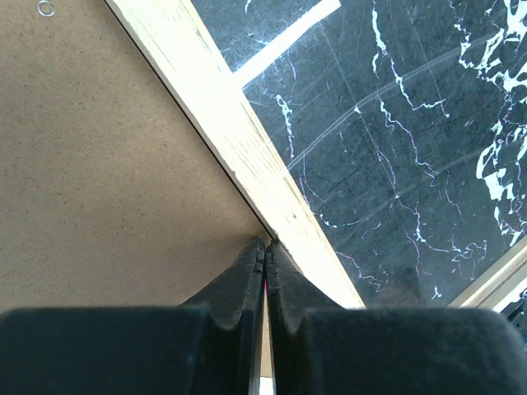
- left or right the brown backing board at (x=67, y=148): Left.
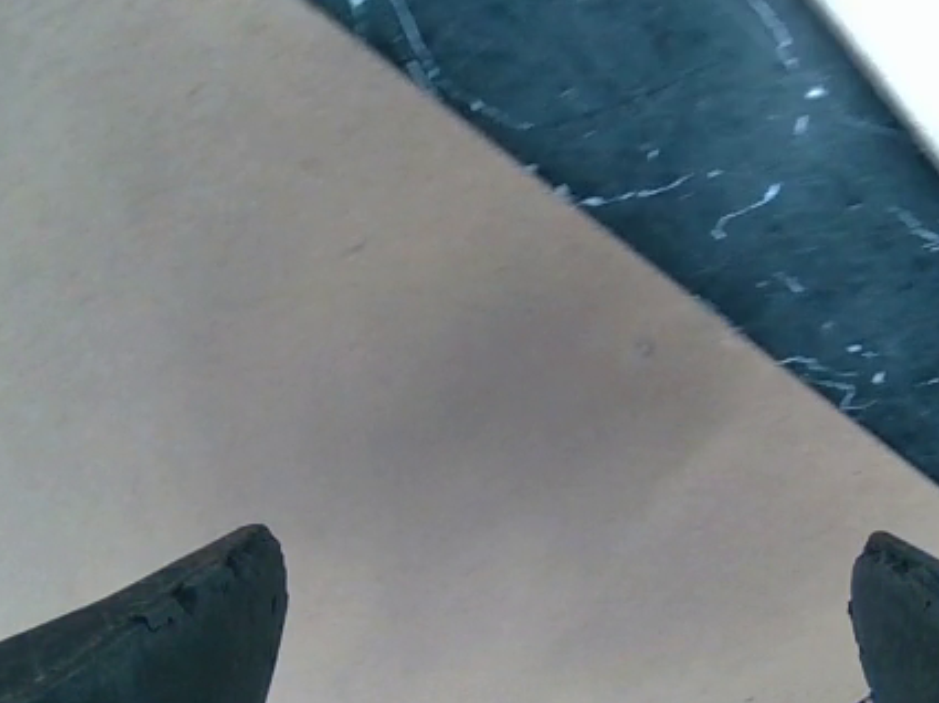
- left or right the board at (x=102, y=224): Left.
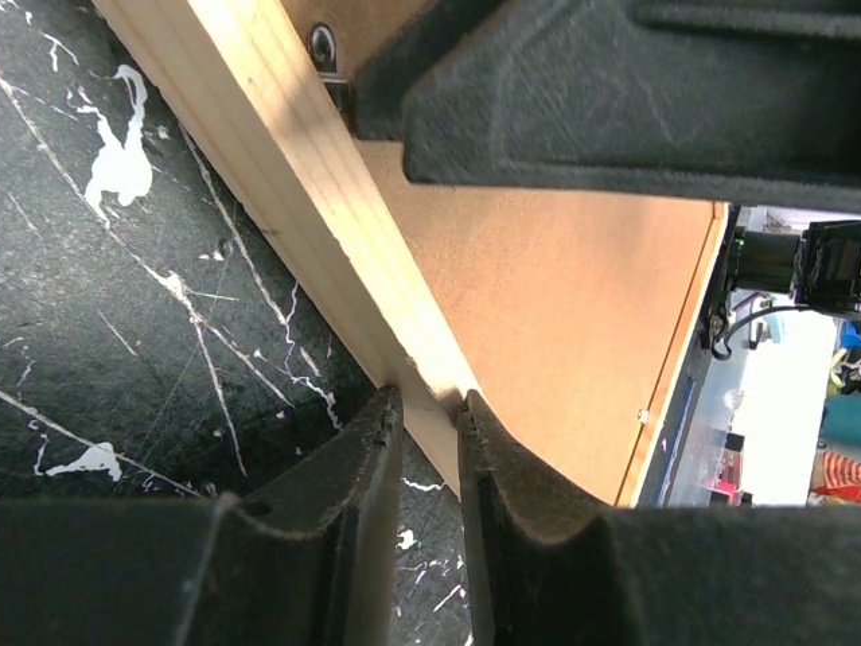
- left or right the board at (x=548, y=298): Right.
